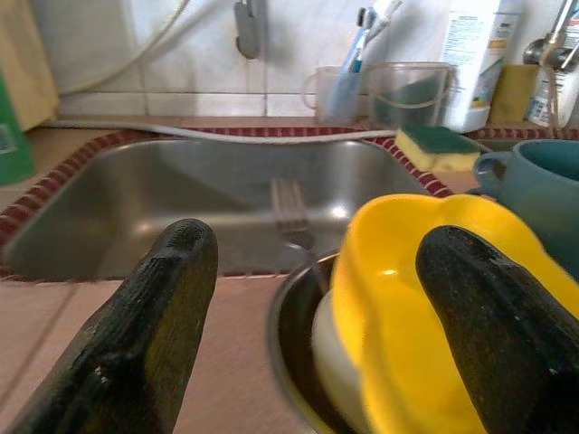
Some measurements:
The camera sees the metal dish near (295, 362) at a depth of 6.6 inches.
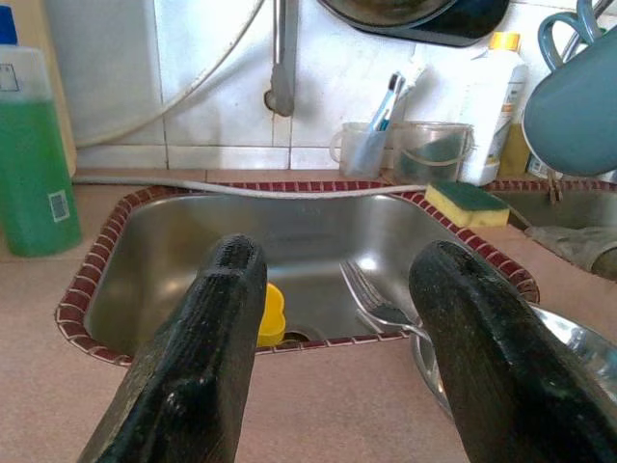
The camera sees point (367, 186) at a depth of 23.9 inches.
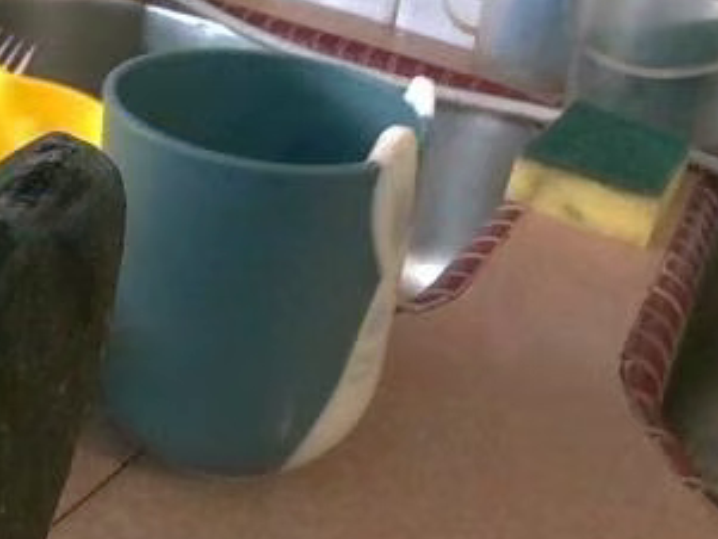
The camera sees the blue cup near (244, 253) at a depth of 8.3 inches.
